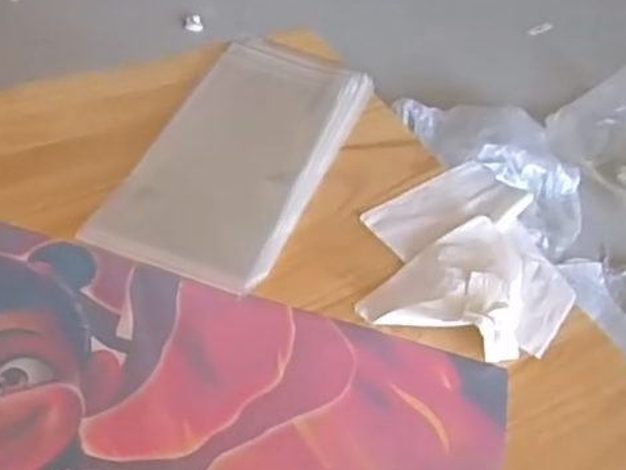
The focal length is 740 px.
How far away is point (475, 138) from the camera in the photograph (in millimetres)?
1462

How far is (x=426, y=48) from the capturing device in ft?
5.82

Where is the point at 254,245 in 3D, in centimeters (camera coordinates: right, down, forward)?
(-4.8, 0.9, 59.9)

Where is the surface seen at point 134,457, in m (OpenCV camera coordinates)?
(-0.117, 0.146, 0.476)

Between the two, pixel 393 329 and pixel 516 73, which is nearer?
pixel 393 329

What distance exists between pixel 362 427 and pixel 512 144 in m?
1.02

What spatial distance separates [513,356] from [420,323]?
0.08 m

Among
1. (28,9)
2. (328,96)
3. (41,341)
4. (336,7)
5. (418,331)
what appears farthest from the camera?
(336,7)

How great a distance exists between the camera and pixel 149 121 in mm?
700

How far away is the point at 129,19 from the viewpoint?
1661 millimetres

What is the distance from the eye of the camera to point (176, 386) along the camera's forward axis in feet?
1.70

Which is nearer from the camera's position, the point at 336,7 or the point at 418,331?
the point at 418,331

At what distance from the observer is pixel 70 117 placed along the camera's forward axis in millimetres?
686

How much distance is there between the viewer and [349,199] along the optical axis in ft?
2.22

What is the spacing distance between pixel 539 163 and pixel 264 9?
75.7cm

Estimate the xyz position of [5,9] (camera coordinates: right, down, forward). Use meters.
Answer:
(-0.684, -0.501, 1.606)

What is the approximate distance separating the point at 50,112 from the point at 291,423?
1.249 feet

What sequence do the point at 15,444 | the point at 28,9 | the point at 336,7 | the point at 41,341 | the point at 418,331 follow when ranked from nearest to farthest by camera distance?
the point at 15,444, the point at 41,341, the point at 418,331, the point at 28,9, the point at 336,7

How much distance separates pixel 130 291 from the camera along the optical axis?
1.847 feet

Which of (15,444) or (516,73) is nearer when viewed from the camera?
(15,444)

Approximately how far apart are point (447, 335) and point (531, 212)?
2.896ft

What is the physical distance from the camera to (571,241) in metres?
1.36

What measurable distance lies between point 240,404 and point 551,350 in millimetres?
254
